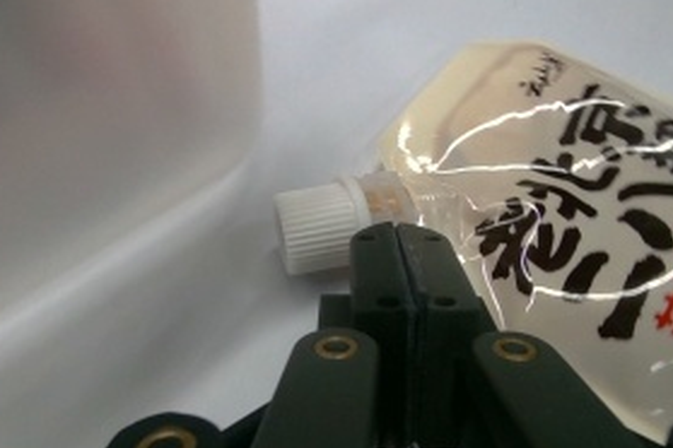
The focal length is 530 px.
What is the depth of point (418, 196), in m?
0.10
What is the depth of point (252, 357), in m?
0.11
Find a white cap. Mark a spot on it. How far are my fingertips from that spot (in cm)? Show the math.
Where the fingertips would meet: pixel (406, 291), depth ≈ 11.2 cm
White cap: pixel (322, 213), depth ≈ 9.9 cm
Forward = object depth - fingertip depth = 9.9 - 11.2 = -1.3 cm
Right of the fingertips ≈ -1.7 cm
Down from the fingertips ≈ -1.5 cm
Straight-line distance = √(forward² + right² + down²) = √((-1.3)² + (-1.7)² + (-1.5)²) = 2.6 cm
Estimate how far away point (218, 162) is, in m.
0.13
